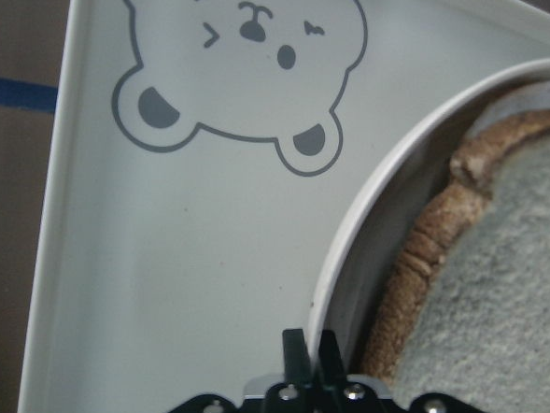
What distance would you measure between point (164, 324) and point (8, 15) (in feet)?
0.440

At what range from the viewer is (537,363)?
19.7cm

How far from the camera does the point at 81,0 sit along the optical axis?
164 mm

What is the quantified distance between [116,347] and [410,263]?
0.125 m

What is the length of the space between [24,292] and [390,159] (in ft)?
0.499

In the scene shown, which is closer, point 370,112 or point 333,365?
point 333,365

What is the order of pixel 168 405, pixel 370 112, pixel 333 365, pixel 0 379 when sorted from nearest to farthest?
1. pixel 333 365
2. pixel 0 379
3. pixel 168 405
4. pixel 370 112

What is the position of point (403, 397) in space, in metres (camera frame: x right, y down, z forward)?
(0.052, 0.077, 0.176)

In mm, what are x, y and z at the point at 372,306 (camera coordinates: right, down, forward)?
(41, 42, 183)

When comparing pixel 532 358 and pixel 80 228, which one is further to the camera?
pixel 532 358

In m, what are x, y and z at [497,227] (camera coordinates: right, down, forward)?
(0.087, 0.008, 0.170)

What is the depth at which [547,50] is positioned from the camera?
0.851ft

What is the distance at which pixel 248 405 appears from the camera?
116mm

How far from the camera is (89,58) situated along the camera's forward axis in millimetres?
167

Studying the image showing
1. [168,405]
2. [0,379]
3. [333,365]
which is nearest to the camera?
[333,365]

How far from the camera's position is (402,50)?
222mm

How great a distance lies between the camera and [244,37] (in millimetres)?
190

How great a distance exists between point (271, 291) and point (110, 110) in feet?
0.351

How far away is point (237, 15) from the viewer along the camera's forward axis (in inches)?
7.39

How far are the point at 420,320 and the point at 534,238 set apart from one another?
5.9 centimetres

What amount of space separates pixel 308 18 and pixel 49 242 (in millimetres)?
148

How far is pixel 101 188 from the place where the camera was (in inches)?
6.80

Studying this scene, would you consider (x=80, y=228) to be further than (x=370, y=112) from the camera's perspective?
No
